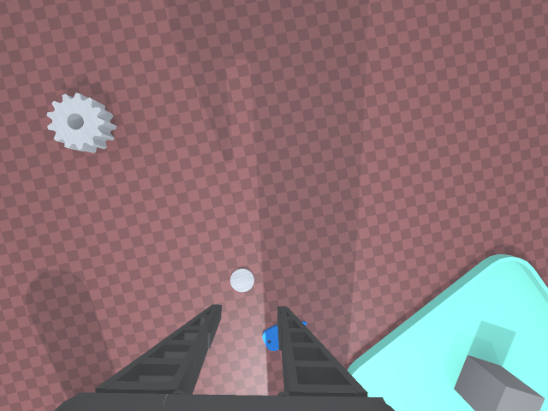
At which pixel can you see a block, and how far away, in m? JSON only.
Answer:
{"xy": [494, 388], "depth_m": 0.224}

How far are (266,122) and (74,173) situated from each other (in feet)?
0.650

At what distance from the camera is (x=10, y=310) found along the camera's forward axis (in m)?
0.237

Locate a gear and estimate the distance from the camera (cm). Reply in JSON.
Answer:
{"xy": [73, 121], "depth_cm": 21.7}

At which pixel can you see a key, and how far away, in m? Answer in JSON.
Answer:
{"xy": [273, 337], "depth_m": 0.247}

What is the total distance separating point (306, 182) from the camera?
0.791 ft

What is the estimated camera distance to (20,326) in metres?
0.239

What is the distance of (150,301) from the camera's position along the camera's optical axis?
243mm

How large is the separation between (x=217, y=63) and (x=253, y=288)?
23.2cm

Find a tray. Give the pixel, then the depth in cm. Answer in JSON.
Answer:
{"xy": [461, 327], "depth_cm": 25.5}

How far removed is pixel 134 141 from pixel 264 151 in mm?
129

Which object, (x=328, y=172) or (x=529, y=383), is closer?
(x=328, y=172)

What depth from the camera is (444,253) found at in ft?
0.828

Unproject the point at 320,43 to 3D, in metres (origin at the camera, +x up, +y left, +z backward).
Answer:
(0.163, -0.047, -0.233)

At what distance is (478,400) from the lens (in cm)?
23.4

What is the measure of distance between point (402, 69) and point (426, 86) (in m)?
0.030

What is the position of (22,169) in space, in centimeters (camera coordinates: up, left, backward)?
(3.5, 24.8, -22.9)

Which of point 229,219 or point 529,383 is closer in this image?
point 229,219

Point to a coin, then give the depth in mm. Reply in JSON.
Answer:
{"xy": [241, 280], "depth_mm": 243}

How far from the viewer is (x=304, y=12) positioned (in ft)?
0.755

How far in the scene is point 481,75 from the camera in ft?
0.792
